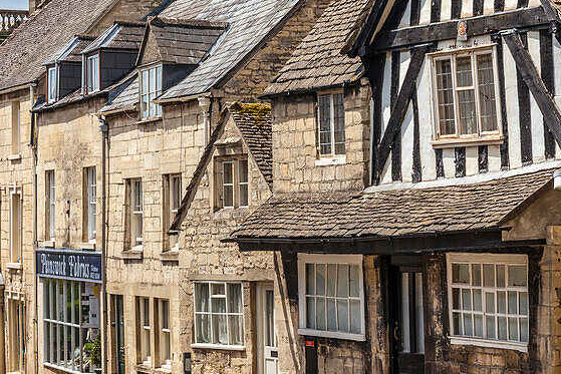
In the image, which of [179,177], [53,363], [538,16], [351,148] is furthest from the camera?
[53,363]

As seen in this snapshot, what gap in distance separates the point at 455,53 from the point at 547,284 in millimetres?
4126

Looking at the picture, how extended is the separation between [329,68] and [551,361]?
7390 mm

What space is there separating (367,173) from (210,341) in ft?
19.9

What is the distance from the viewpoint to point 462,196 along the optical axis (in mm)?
18364

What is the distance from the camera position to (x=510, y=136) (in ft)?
60.2

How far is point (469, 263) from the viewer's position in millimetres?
18701

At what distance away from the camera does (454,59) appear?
761 inches

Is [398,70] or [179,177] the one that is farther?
[179,177]

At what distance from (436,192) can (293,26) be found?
8.72 m

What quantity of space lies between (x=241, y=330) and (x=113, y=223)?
6627 millimetres

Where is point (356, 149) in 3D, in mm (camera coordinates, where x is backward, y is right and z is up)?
(-21421, 1315, 640)

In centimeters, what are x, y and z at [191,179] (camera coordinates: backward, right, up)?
(-2587, -185, 15)

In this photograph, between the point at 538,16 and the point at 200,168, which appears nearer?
the point at 538,16

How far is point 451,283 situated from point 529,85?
327 centimetres

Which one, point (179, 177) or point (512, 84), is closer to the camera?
point (512, 84)

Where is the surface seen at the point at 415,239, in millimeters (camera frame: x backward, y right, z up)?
(-17704, 1924, -739)

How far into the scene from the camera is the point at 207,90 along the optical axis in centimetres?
2553

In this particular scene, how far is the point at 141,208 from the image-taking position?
29227mm

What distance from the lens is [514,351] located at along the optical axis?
58.2 feet

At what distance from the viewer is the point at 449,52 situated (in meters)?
19.4

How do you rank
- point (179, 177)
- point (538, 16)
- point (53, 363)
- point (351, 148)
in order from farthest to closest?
point (53, 363), point (179, 177), point (351, 148), point (538, 16)

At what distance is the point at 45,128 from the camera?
114ft
